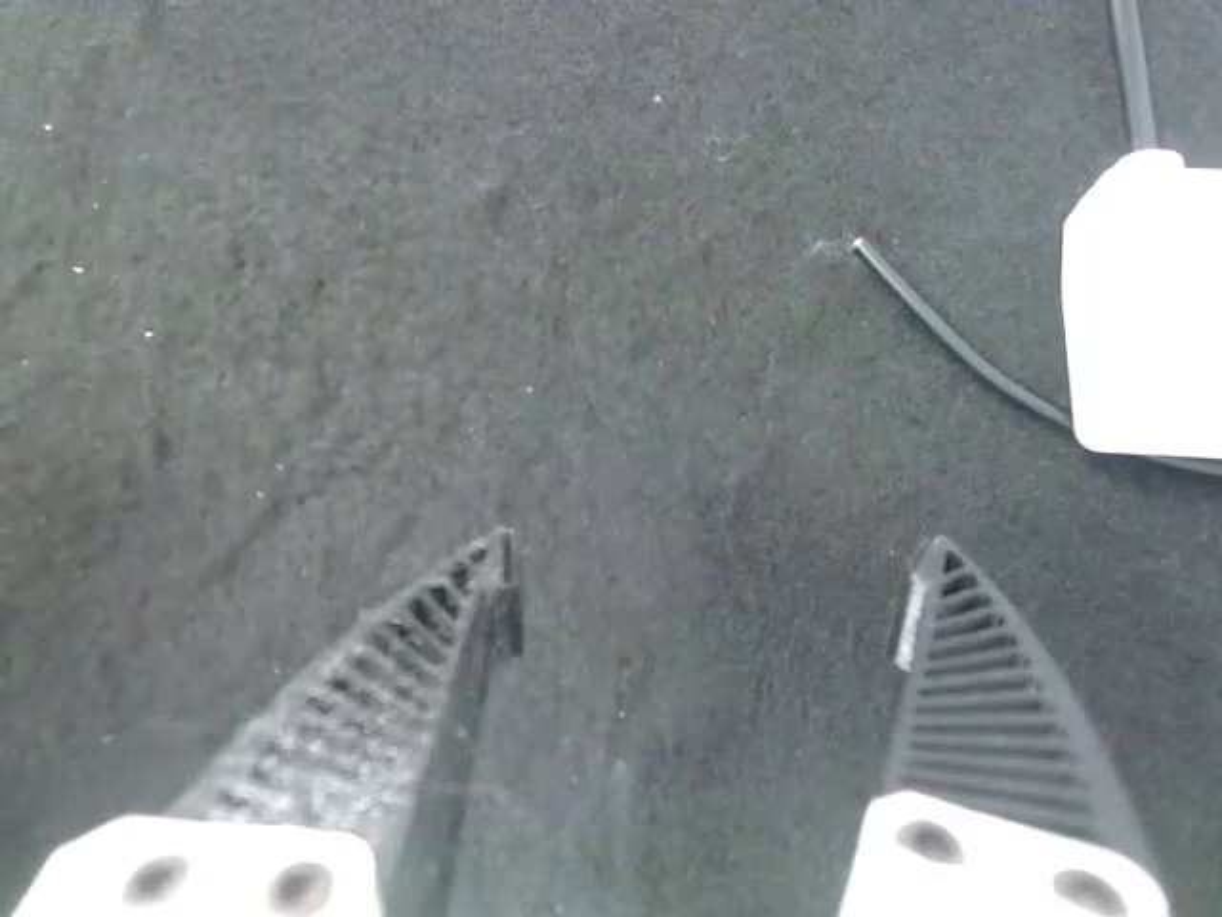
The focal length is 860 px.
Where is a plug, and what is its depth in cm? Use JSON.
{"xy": [1148, 304], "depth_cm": 15.8}
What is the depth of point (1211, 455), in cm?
15.3
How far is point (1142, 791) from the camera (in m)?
0.146
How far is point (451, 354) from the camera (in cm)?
18.0
